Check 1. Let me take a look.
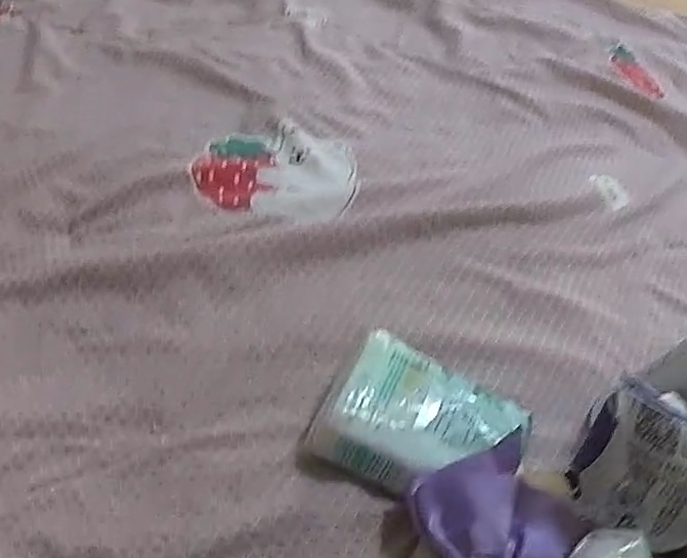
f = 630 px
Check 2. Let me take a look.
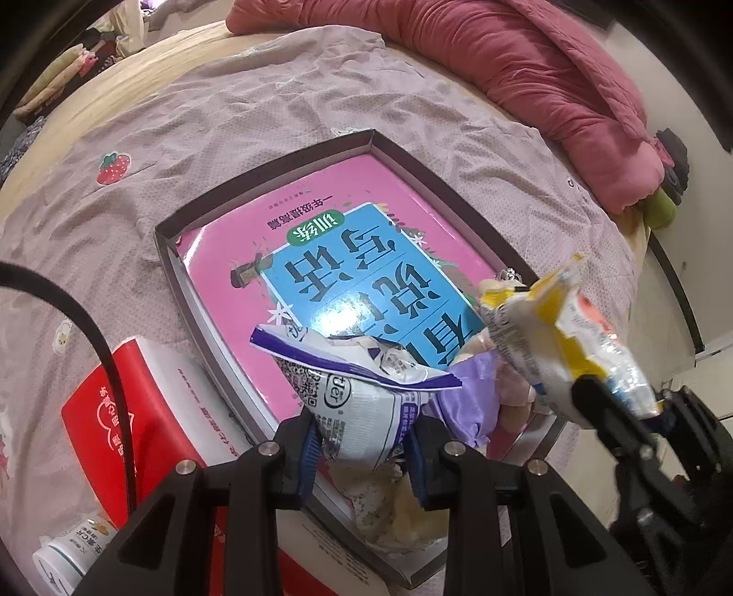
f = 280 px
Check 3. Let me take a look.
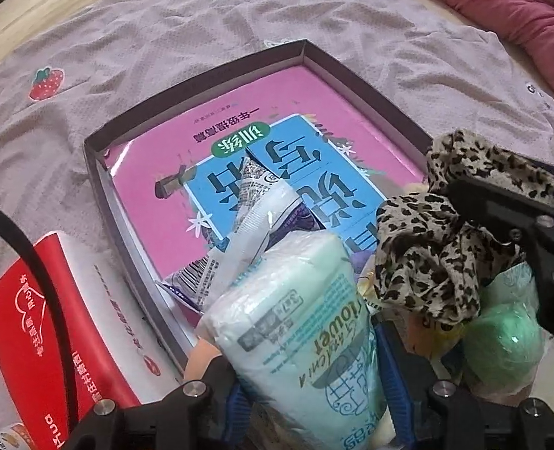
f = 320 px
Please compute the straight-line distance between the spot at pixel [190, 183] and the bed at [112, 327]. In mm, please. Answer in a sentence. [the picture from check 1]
The distance separating the spot at pixel [190, 183] and the bed at [112, 327] is roughly 101 mm.
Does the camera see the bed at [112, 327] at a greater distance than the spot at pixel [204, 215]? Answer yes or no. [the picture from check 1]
No.
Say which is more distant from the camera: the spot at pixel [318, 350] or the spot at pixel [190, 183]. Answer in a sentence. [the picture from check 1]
Between the spot at pixel [318, 350] and the spot at pixel [190, 183], the more distant from the lens is the spot at pixel [190, 183].
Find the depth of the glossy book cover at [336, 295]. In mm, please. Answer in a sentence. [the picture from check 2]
In camera coordinates, the glossy book cover at [336, 295] has a depth of 196 mm.
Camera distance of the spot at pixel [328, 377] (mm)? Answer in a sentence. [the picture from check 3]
Along the camera's viewing axis, the spot at pixel [328, 377] is 83 mm out.
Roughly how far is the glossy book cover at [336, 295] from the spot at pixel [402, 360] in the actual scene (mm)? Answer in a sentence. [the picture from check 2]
The Euclidean distance from the glossy book cover at [336, 295] to the spot at pixel [402, 360] measures 103 mm.
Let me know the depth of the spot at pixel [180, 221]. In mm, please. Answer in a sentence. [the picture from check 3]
Measured from the camera, the spot at pixel [180, 221] is 214 mm away.
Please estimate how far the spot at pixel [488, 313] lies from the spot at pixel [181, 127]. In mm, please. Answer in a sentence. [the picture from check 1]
The vector from the spot at pixel [488, 313] to the spot at pixel [181, 127] has a length of 207 mm.
